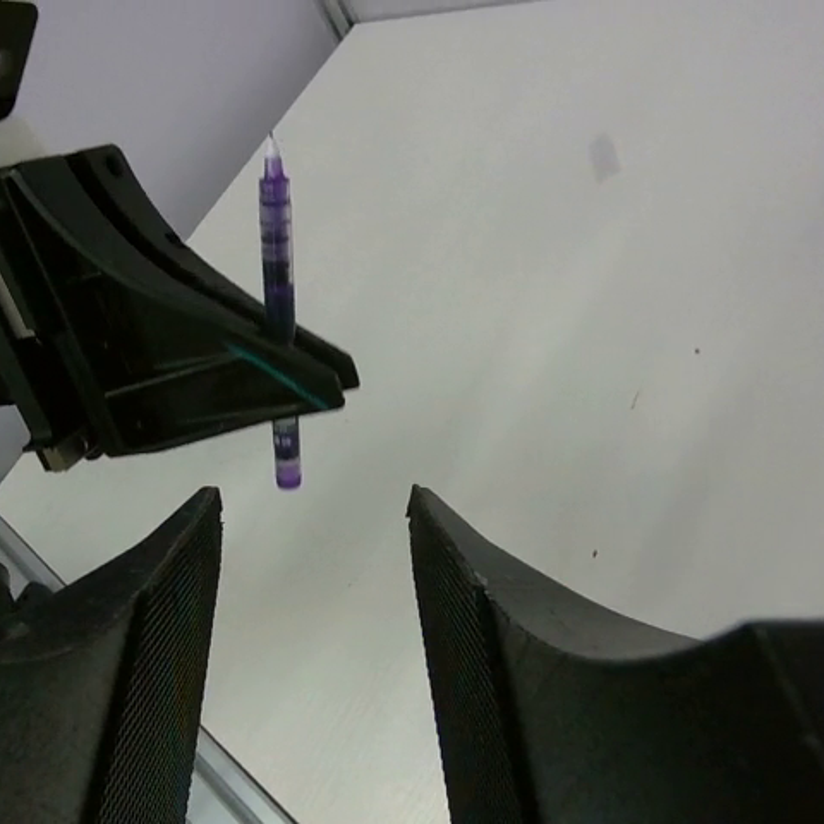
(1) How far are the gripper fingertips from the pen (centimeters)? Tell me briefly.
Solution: From the fingertips, the distance to the pen comes to 8.9 centimetres.
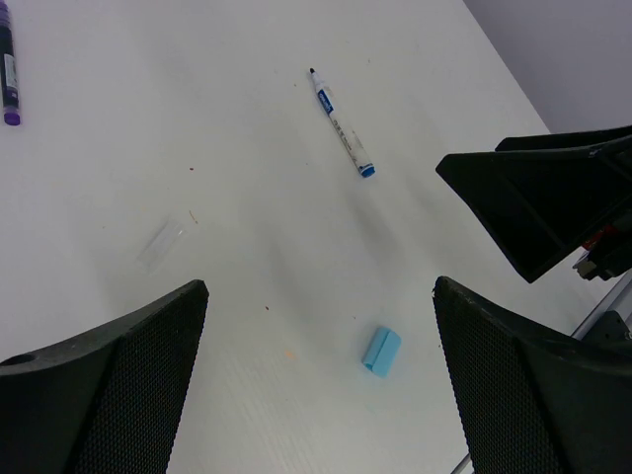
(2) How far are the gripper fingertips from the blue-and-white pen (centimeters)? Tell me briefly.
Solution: From the fingertips, the distance to the blue-and-white pen comes to 29.9 centimetres.
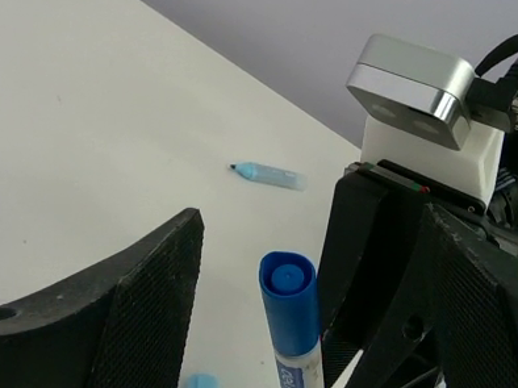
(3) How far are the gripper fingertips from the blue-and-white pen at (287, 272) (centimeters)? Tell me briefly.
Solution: From the fingertips, the distance to the blue-and-white pen at (287, 272) comes to 2.0 centimetres.
